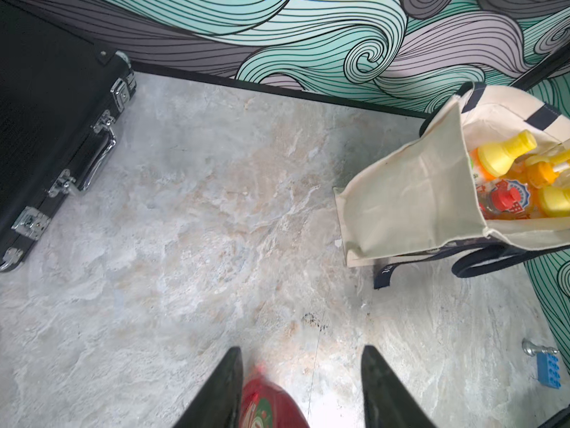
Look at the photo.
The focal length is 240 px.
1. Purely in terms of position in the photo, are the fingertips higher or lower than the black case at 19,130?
lower
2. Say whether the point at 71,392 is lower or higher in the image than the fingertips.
lower
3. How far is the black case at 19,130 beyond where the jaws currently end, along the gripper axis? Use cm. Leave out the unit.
22.2
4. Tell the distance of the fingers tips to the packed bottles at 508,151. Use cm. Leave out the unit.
41.8
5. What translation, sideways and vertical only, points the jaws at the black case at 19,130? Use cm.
32.0 to the left, then 5.0 up
